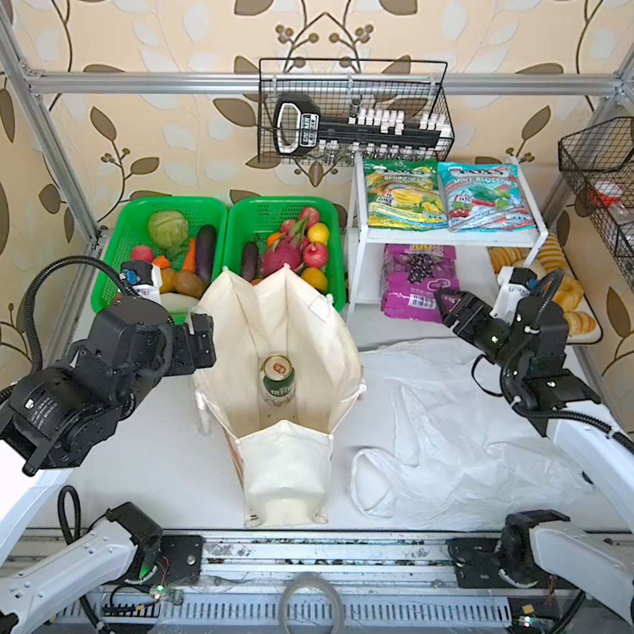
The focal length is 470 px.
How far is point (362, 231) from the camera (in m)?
0.747
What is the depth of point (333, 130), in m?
0.854
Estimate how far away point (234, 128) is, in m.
1.028
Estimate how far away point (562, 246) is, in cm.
116.3
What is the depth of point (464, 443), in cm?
85.8
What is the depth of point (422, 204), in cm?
76.8
